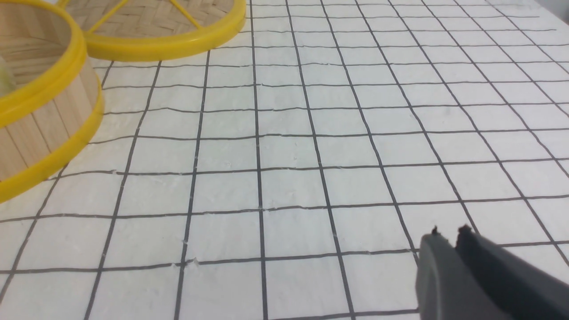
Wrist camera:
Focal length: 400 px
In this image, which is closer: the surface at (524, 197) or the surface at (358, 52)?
The surface at (524, 197)
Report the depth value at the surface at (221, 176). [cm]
Roughly 30.4 cm
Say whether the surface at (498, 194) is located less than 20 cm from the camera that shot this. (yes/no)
No
